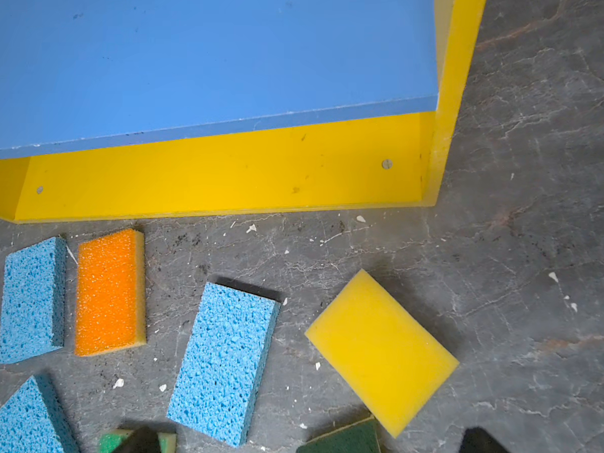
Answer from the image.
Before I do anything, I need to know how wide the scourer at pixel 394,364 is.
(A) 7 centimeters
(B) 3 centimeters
A
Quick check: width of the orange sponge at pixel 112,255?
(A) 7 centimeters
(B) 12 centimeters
A
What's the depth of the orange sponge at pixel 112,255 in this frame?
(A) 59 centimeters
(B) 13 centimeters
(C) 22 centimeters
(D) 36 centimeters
D
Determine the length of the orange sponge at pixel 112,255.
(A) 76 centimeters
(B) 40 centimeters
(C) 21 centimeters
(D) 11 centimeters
D
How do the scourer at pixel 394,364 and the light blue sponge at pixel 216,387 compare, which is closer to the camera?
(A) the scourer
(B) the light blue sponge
A
